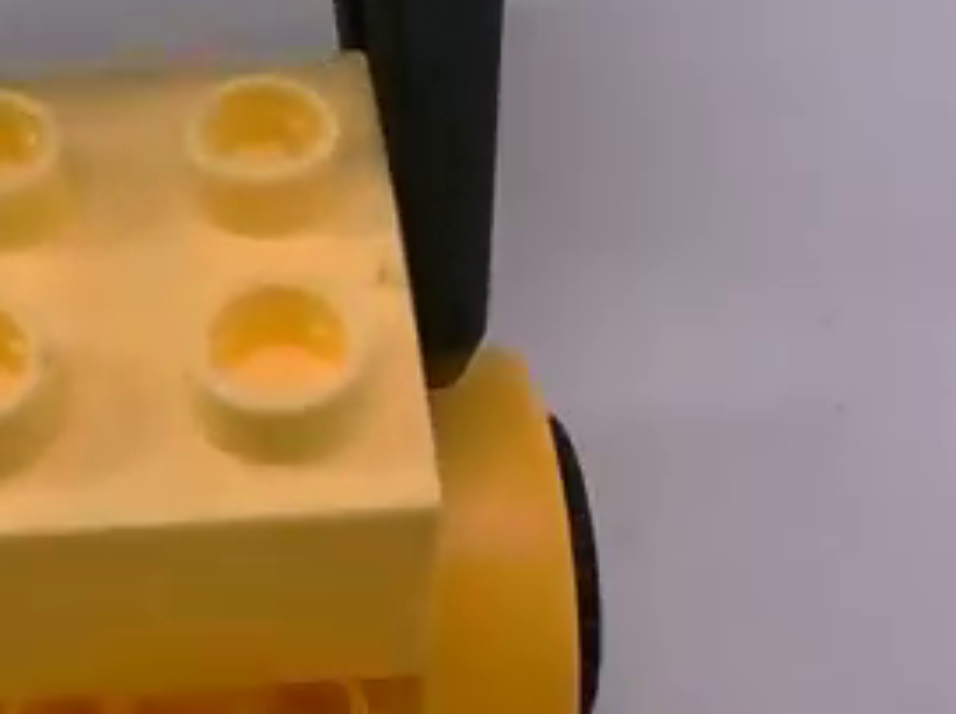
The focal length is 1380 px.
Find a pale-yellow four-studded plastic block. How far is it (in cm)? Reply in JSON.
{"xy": [127, 495], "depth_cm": 7.4}
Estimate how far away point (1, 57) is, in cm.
18.3
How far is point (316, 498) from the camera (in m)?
0.073
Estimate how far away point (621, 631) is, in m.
0.124
